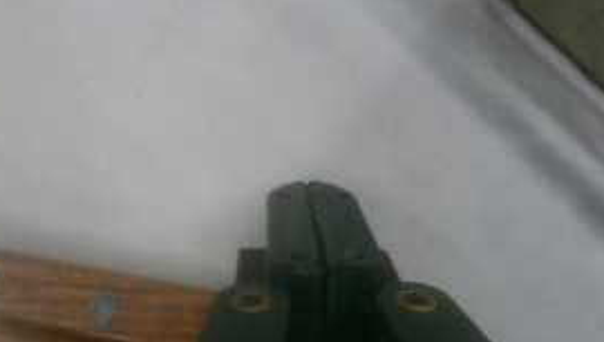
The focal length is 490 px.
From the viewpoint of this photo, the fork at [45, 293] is 9.4 centimeters away.
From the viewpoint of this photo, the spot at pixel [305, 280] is 7.3 centimeters away.
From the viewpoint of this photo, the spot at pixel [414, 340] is 6.2 centimeters away.
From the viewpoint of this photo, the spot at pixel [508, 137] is 12.3 centimeters away.
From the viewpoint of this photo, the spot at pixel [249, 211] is 11.4 centimeters away.
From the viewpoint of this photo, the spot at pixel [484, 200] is 11.9 centimeters away.
